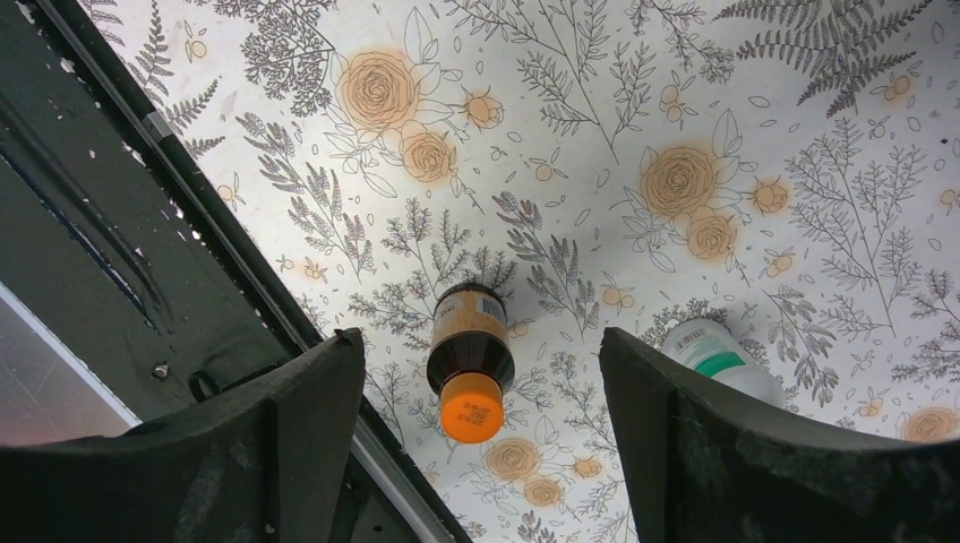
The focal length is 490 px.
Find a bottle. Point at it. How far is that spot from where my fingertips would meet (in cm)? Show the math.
Where the fingertips would meet: pixel (481, 337), depth ~ 14.9 cm
Bottle: pixel (471, 370), depth ~ 22.6 cm
Ahead = object depth - fingertip depth = 22.6 - 14.9 = 7.7 cm
Right of the fingertips ~ -0.5 cm
Down from the fingertips ~ 2.5 cm
Total distance = sqrt(ahead**2 + right**2 + down**2) = sqrt(7.7**2 + (-0.5)**2 + 2.5**2) = 8.1 cm
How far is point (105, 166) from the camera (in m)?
0.264
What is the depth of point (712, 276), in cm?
30.1
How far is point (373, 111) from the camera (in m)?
0.258
